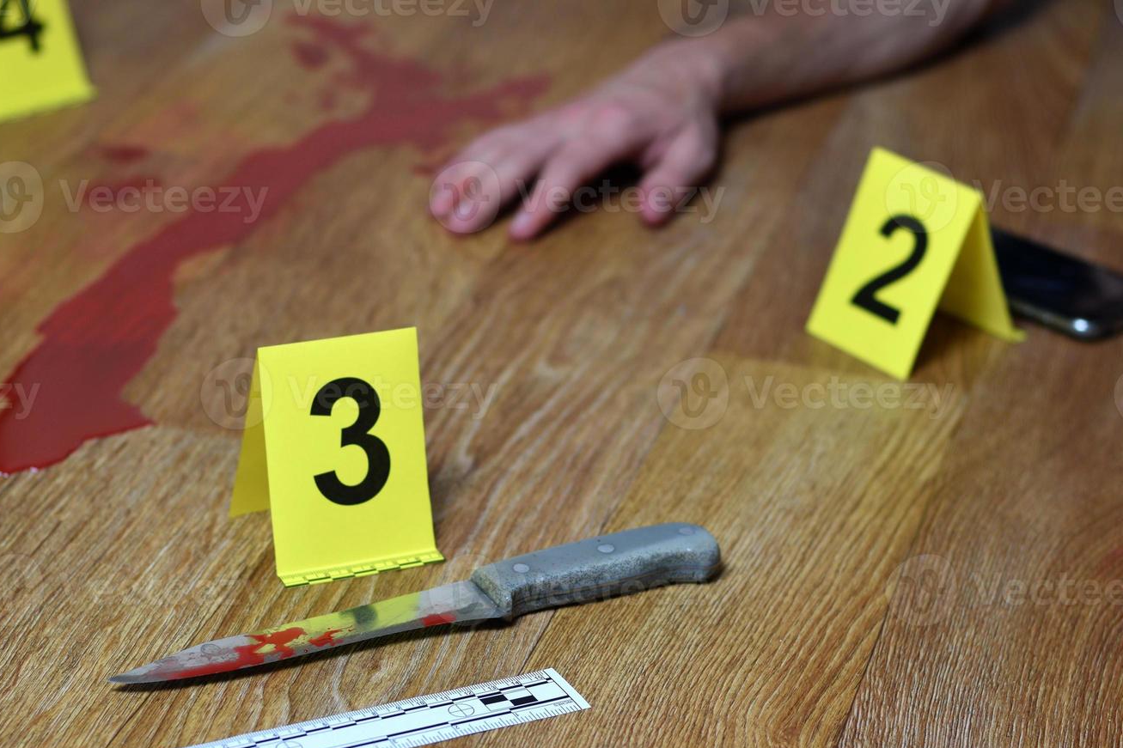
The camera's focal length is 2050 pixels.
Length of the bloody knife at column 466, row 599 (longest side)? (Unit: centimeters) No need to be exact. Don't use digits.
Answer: Twenty-three centimetres
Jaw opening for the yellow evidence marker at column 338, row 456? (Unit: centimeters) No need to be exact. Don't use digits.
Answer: Seven centimetres
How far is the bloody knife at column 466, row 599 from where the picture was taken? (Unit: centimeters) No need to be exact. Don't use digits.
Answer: Seventy-six centimetres
